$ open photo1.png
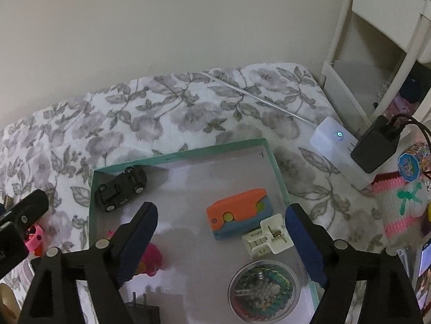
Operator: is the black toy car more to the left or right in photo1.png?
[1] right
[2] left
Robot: [2] left
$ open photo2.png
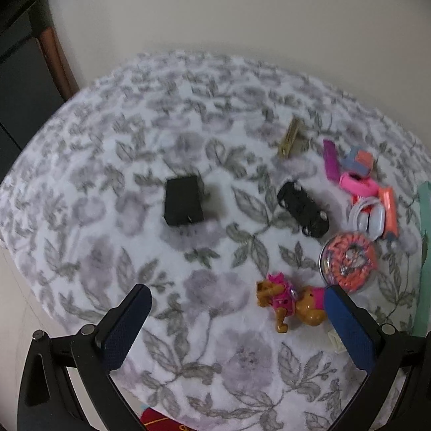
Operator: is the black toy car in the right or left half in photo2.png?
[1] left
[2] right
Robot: [2] right
